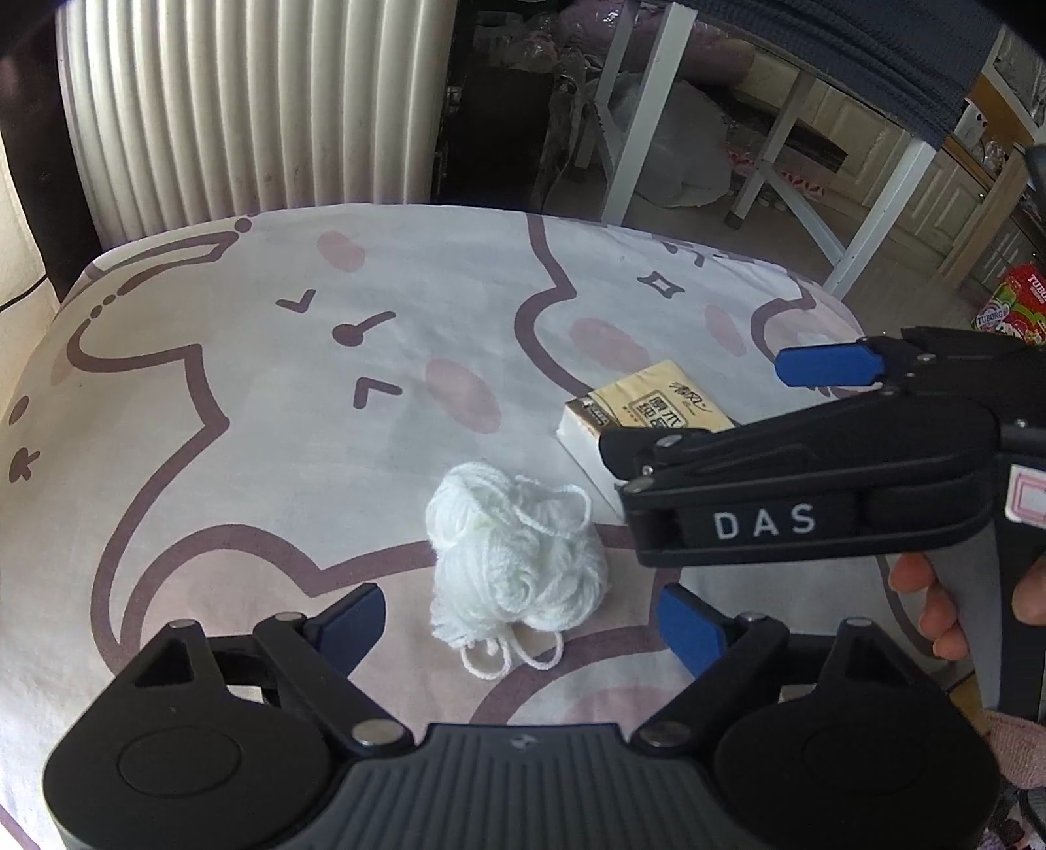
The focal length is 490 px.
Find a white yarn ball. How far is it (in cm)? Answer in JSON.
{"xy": [517, 547], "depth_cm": 15.0}
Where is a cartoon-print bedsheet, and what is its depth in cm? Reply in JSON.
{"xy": [237, 417], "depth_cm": 20.9}
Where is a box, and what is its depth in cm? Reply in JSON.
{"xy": [659, 397], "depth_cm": 22.4}
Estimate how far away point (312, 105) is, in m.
0.260
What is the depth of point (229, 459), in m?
0.196
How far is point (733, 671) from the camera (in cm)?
7.5
